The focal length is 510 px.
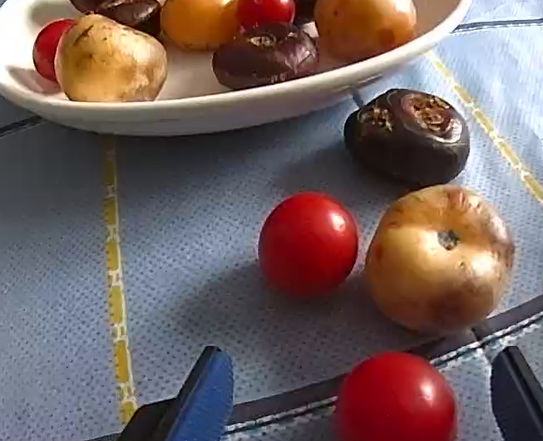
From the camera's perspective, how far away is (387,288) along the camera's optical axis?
0.133 meters

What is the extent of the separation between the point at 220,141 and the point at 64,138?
75mm

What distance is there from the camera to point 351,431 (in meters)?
0.107

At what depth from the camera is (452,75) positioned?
0.227 metres

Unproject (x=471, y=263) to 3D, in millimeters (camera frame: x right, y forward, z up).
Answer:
(53, 127, -11)

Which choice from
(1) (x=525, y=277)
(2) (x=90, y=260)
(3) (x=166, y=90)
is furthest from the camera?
(3) (x=166, y=90)

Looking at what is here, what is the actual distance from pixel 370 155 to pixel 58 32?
0.153 m

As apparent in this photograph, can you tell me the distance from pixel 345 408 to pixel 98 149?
0.154m

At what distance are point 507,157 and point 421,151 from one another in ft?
0.159

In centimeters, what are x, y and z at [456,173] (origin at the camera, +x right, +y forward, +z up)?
(6.7, 17.6, 1.7)

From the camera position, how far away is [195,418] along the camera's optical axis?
0.302 feet

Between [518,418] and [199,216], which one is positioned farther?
[199,216]

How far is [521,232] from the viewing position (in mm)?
165

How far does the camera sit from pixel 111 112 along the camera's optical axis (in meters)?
0.165

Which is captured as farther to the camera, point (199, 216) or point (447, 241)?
point (199, 216)

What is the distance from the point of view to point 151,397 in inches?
5.48

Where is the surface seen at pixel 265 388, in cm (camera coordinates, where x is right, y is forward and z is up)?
(-0.3, 13.9, -4.7)

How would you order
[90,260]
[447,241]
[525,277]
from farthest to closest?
1. [90,260]
2. [525,277]
3. [447,241]

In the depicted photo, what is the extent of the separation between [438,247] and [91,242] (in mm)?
120

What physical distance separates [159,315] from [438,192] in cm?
9.3

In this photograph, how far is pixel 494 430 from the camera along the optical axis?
0.121m

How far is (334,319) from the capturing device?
0.492ft
